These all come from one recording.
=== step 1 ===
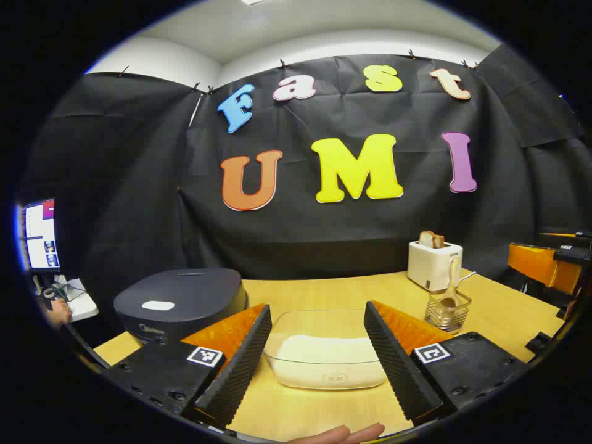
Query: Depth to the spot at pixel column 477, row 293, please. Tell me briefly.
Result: Around 346 millimetres.
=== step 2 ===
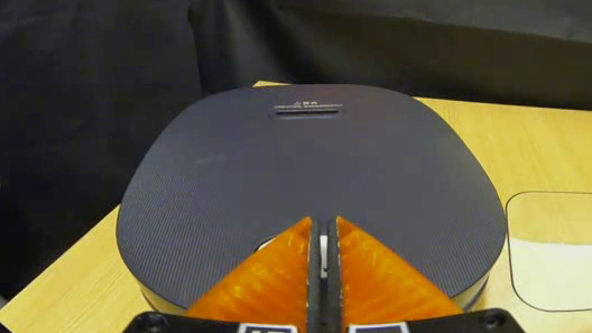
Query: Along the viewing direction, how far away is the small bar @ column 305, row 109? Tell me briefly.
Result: It's roughly 248 millimetres from the lens.
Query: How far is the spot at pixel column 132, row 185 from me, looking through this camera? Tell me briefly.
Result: That's 181 millimetres.
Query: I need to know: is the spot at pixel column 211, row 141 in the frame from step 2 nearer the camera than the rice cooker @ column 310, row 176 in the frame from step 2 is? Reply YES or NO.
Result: NO
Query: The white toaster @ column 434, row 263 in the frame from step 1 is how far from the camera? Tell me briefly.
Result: Around 448 millimetres.
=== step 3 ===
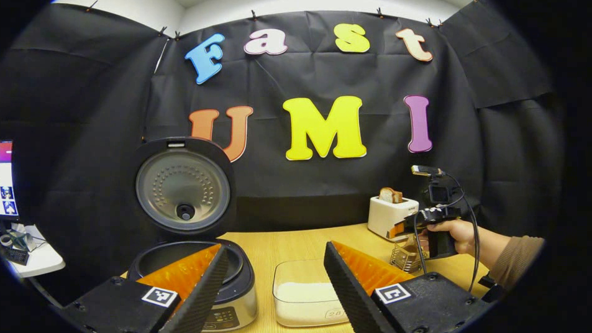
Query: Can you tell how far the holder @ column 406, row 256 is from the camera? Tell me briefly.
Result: 363 millimetres.
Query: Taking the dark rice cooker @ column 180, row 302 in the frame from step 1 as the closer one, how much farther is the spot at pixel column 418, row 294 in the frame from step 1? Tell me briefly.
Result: It's 266 millimetres deeper.
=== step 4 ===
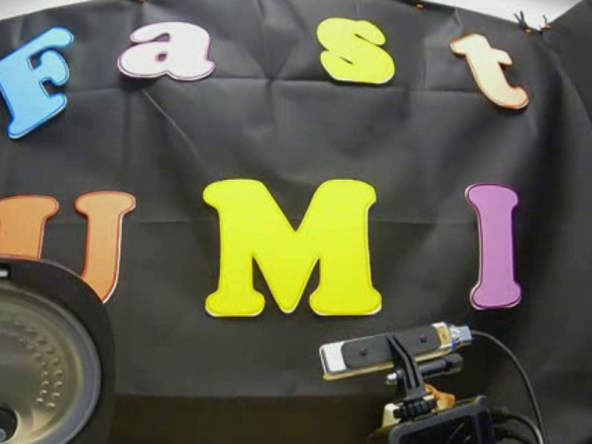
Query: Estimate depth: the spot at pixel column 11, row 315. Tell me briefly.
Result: Its depth is about 292 millimetres.
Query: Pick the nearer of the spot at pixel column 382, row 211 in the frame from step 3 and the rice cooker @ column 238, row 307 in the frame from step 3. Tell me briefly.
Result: The nearer one is the rice cooker @ column 238, row 307 in the frame from step 3.
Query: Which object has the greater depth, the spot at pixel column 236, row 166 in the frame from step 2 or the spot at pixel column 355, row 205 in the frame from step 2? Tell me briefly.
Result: Looks like the spot at pixel column 236, row 166 in the frame from step 2.
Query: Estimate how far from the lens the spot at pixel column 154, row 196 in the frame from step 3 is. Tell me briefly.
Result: About 318 millimetres.
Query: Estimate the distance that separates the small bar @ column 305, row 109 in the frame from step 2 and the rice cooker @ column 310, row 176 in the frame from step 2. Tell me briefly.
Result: My estimate is 79 millimetres.
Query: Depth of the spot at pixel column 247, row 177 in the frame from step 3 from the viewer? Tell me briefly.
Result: 838 millimetres from the camera.
